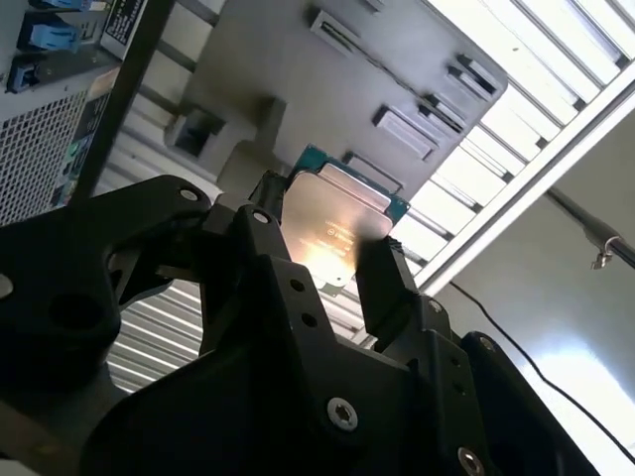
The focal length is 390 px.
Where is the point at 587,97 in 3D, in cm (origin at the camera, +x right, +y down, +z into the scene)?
(23.1, -11.9, 33.0)

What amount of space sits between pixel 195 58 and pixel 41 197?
15.8 centimetres

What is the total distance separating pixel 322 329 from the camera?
77 mm

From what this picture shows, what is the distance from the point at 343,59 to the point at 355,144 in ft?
0.229

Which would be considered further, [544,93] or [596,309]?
[596,309]

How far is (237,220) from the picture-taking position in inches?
4.18

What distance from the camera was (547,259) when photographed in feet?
4.674

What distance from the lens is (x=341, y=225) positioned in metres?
0.140

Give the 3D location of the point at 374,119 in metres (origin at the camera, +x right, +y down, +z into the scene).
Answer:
(0.049, -0.100, 0.331)

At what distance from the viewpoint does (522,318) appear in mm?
1580

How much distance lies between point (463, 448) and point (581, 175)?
1.488 m

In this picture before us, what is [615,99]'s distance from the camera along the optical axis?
334 mm

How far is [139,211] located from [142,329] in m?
0.428

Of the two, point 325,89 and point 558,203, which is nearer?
point 325,89

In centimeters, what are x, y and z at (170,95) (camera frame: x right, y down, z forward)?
(-12.2, -11.8, 32.4)

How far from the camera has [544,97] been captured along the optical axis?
13.01 inches

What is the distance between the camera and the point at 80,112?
27.2 cm

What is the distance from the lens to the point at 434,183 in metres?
0.372

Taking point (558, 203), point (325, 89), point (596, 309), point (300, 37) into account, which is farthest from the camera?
point (596, 309)

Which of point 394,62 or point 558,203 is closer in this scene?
point 394,62

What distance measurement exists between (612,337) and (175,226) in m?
2.067

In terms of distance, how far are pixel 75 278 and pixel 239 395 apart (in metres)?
0.035

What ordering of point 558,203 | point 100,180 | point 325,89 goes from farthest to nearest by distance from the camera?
point 558,203
point 100,180
point 325,89
